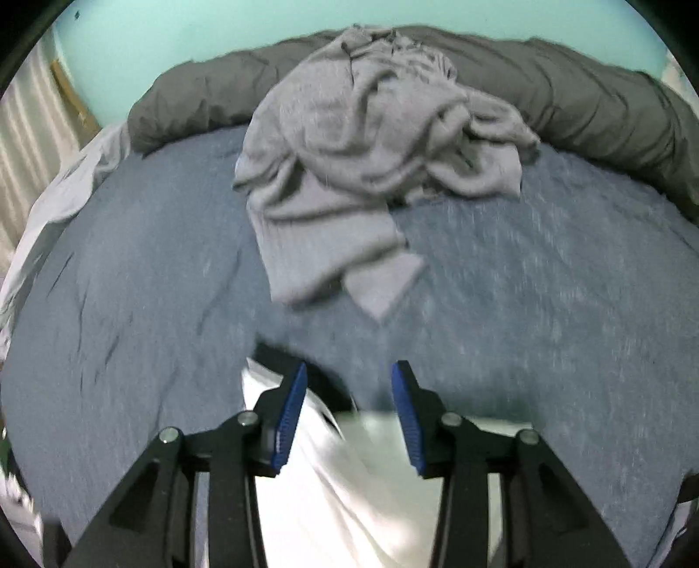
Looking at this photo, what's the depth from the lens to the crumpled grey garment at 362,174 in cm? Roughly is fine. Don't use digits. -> twenty-seven centimetres
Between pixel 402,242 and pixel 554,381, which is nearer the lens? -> pixel 554,381
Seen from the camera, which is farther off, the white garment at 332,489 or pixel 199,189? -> pixel 199,189
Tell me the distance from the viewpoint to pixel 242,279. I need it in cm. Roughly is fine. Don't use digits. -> thirty centimetres
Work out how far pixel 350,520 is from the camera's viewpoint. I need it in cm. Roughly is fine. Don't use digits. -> fifteen centimetres
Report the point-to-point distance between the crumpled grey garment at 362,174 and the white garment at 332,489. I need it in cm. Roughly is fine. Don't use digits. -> thirty centimetres
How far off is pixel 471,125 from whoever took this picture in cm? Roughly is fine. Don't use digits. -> thirty-three centimetres
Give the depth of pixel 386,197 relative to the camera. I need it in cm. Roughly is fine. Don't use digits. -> twenty-nine centimetres
